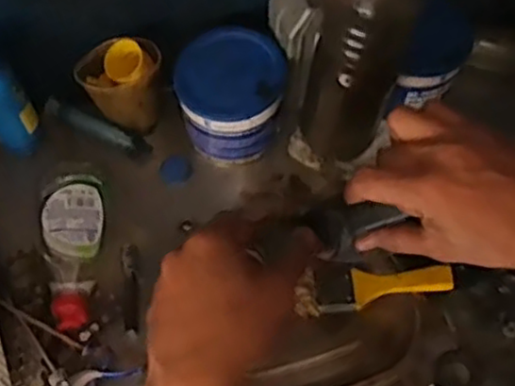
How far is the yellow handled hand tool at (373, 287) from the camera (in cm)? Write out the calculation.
Edges: (314, 289), (454, 287)
True size parallel to the image plane ≈ 12.3 cm
Apparent size = √((454 − 314)² + (289 − 287)²) = 140 px
Focal length ≈ 700 px
Depth = focal length × true size / apparent size = 700 × 12.3 / 140 = 61.5 cm
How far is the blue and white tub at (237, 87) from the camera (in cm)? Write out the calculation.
Edges: (229, 26), (229, 163)
True size parallel to the image plane ≈ 13.7 cm
Apparent size = 163 − 26 = 137 px
Depth = focal length × true size / apparent size = 700 × 13.7 / 137 = 70.0 cm
